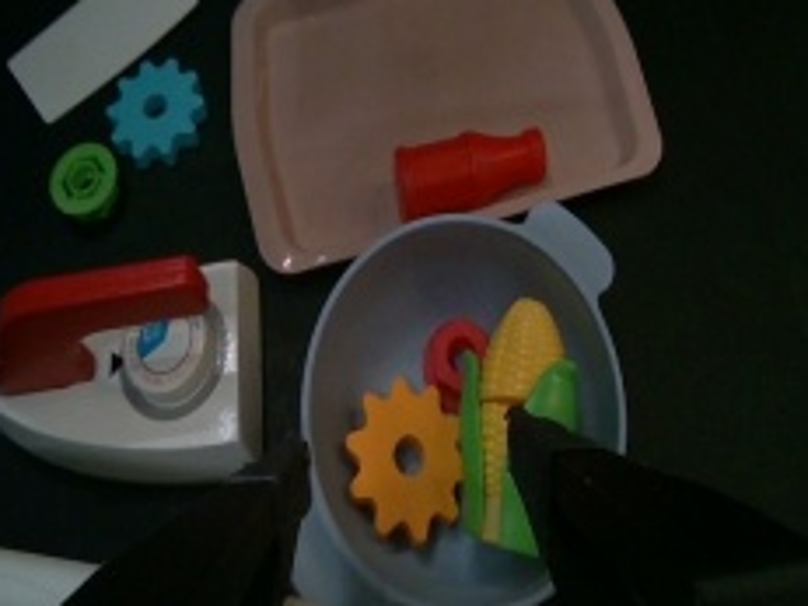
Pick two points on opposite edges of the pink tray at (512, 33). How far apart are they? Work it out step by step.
Physical size ~ 23.6 cm
Opposite edges: (235, 143), (627, 38)
Size in the image = sqrt((627 - 235)**2 + (143 - 38)**2) = 406 px
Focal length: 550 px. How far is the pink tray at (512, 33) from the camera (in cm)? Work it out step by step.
Distance from the camera = focal length * physical size / size in the image = 550 * 23.6 / 406 = 32.0 cm
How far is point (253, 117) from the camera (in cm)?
31.6
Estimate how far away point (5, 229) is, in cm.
30.3
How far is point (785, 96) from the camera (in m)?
0.33
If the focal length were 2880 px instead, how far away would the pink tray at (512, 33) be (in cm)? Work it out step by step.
Distance from the camera = focal length * physical size / size in the image = 2880 * 23.6 / 406 = 167.4 cm
